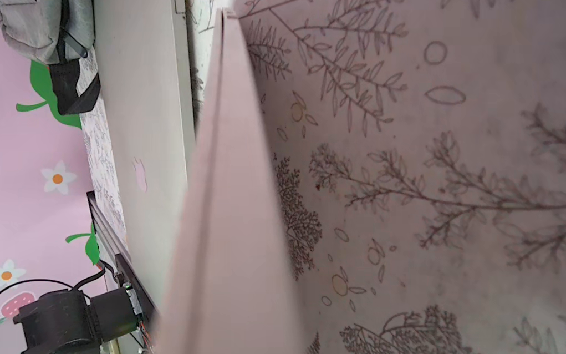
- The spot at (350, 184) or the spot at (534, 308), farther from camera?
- the spot at (350, 184)
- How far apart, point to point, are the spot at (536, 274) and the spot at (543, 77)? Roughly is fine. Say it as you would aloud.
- four centimetres
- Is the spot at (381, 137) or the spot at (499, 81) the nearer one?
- the spot at (499, 81)
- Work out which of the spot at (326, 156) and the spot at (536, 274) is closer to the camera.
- the spot at (536, 274)
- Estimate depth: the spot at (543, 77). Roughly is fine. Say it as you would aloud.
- ten centimetres
